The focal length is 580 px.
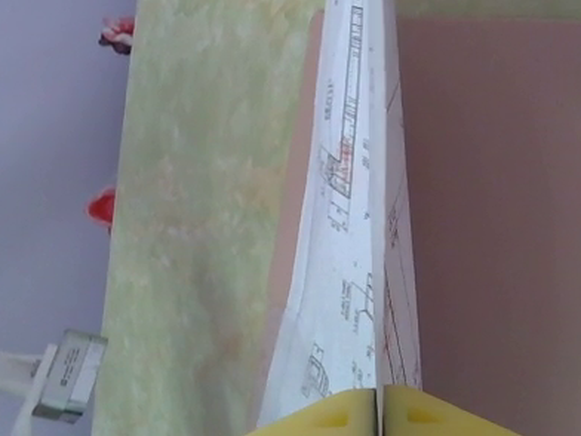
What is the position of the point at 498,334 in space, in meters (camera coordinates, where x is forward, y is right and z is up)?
(0.184, 0.068, -0.038)

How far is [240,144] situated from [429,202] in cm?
16.0

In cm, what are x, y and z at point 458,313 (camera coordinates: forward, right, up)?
(20.0, 5.9, -3.4)

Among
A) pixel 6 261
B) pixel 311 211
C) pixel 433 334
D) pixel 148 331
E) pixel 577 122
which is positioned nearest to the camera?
pixel 577 122

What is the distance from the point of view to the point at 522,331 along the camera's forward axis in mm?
176

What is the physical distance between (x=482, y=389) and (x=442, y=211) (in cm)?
6.3

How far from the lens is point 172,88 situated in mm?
438

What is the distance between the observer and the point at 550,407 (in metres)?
0.168

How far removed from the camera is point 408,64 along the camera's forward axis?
22.3 cm

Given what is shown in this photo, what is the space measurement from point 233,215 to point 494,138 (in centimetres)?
19.5

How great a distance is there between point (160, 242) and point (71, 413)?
0.501ft

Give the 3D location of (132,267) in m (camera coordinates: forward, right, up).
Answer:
(0.508, -0.131, -0.041)

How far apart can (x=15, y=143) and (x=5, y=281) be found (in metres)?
0.134

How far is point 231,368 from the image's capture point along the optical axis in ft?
1.148

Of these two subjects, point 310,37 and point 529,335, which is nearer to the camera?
point 529,335

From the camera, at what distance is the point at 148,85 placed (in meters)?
0.482

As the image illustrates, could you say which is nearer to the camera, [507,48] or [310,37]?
[507,48]

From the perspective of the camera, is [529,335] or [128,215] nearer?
[529,335]

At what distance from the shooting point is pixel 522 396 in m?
0.176

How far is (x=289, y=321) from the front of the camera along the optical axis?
0.296 metres

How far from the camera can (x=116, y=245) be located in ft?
1.791

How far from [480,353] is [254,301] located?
161 millimetres

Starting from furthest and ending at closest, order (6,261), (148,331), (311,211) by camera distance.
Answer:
(6,261) → (148,331) → (311,211)
